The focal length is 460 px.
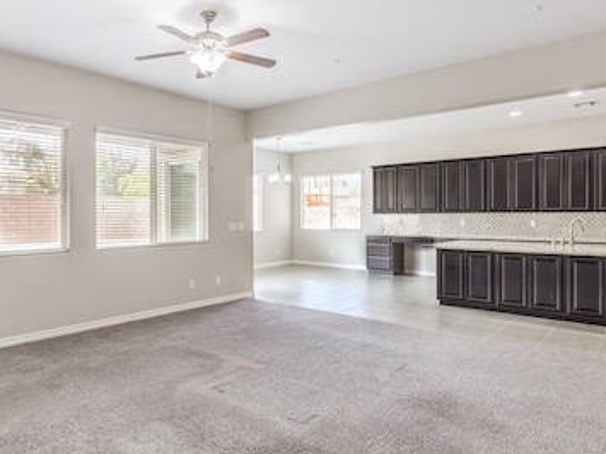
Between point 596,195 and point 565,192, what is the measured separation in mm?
416

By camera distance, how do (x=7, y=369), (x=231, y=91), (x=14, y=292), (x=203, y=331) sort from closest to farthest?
(x=7, y=369), (x=14, y=292), (x=203, y=331), (x=231, y=91)

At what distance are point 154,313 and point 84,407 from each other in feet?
9.39

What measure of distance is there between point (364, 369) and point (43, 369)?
278cm

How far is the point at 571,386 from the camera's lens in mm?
3965

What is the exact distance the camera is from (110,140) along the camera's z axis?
5334 mm

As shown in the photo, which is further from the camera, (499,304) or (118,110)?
(499,304)

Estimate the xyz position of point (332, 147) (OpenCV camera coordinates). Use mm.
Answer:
(605, -1941, 11471)

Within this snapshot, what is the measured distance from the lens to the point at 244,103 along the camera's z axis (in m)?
6.79

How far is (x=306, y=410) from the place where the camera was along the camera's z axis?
3204mm

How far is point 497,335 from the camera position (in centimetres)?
553

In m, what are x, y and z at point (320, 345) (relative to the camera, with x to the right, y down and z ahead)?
(0.13, 1.21, 4.80)

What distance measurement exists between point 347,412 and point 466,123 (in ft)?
22.5

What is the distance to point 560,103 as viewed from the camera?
7466 mm

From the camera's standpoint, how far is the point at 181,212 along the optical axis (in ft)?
20.8

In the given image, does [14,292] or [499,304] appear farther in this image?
[499,304]

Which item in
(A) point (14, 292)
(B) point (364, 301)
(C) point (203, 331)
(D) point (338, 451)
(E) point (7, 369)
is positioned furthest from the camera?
(B) point (364, 301)

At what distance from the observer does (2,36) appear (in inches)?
154

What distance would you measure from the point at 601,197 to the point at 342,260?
17.1 ft

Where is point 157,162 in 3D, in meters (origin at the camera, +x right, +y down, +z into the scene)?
(-1.98, -0.86, 5.95)

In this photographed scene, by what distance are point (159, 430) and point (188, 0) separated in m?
3.13

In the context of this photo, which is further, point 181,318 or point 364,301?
point 364,301

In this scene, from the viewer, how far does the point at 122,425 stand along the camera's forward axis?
278 cm
